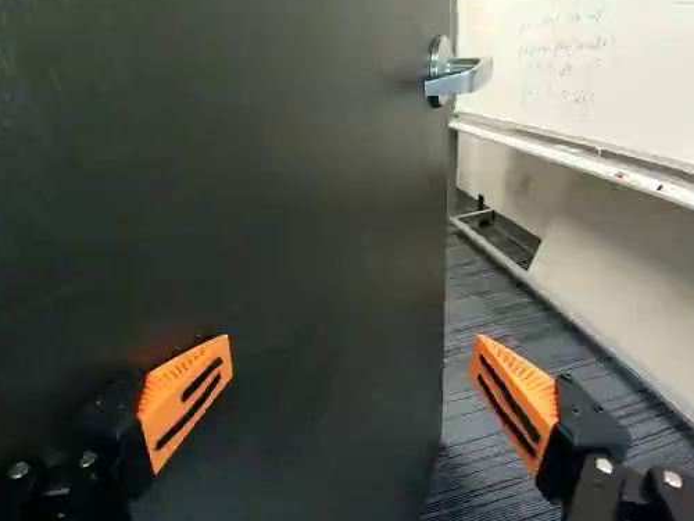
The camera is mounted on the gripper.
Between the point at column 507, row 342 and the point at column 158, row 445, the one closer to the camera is the point at column 158, row 445.
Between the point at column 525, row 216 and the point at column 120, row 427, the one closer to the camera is the point at column 120, row 427.
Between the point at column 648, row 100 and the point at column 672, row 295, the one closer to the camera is the point at column 648, row 100.
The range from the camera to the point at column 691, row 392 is 921 millimeters.
